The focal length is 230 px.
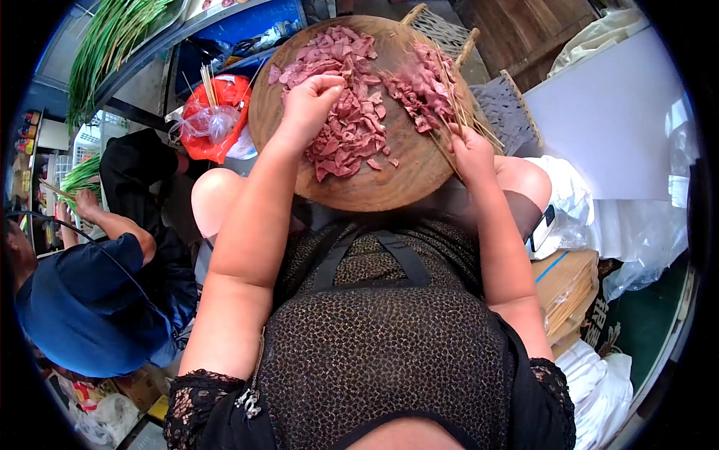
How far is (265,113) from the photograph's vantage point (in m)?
0.405

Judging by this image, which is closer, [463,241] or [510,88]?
[463,241]

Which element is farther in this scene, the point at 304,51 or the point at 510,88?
the point at 510,88

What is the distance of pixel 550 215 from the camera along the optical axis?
0.538m

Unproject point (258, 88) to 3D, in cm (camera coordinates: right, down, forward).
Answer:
(-20.8, -27.6, 40.3)

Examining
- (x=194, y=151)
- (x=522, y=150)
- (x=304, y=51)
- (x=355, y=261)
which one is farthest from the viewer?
(x=522, y=150)

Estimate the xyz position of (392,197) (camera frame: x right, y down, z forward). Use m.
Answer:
(0.066, -0.037, 0.421)

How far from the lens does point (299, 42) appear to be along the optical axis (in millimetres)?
392

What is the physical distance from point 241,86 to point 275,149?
41.3 centimetres

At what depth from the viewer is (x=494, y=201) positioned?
0.290 meters

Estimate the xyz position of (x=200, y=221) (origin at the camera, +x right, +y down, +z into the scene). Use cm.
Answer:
(-23.3, 0.5, 28.6)

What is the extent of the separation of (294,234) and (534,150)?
74.2cm

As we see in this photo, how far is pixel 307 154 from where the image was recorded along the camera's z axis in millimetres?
406

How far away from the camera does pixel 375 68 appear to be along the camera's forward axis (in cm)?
40.4

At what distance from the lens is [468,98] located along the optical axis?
0.405 m

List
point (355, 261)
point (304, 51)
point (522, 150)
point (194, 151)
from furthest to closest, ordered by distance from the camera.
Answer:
point (522, 150)
point (194, 151)
point (304, 51)
point (355, 261)

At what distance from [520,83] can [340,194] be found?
82.6 cm

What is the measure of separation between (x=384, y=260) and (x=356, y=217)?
0.181m

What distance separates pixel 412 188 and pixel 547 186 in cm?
29.5

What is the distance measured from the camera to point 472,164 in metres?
0.306

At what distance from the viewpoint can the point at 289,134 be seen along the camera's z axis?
26.5 centimetres

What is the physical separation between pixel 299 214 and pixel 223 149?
0.360m

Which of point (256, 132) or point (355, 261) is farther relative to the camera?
point (256, 132)
